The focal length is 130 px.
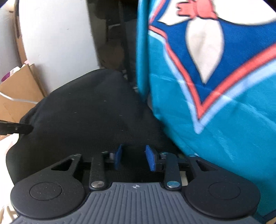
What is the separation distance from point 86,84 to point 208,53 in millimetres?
228

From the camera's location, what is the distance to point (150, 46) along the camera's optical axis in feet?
0.528

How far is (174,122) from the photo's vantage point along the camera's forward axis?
157 millimetres

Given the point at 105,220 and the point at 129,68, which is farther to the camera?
the point at 129,68

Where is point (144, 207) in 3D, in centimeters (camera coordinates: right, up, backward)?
(0.3, -3.7, -4.2)

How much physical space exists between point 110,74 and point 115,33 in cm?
54.4

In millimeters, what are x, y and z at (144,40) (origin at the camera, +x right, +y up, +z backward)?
(12, 113, -168)

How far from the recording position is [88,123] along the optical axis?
17.5 cm

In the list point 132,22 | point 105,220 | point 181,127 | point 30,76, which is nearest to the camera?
point 105,220

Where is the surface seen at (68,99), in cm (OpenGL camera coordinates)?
(-12.3, 3.0, -20.9)

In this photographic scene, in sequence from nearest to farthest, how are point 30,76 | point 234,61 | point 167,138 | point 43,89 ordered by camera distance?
1. point 234,61
2. point 167,138
3. point 30,76
4. point 43,89

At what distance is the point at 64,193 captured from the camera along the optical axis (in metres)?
0.044

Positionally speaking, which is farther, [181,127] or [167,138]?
[167,138]

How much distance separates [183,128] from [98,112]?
123 mm

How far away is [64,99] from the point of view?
0.689 ft

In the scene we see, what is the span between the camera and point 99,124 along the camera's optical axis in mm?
175

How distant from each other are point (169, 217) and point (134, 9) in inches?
24.67

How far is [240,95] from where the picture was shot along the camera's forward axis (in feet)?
0.214

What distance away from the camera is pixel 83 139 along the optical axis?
6.31 inches

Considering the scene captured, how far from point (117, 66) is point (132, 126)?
0.508m

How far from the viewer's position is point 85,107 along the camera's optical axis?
0.196m

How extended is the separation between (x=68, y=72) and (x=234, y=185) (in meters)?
0.420

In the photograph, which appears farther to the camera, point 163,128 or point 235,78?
point 163,128
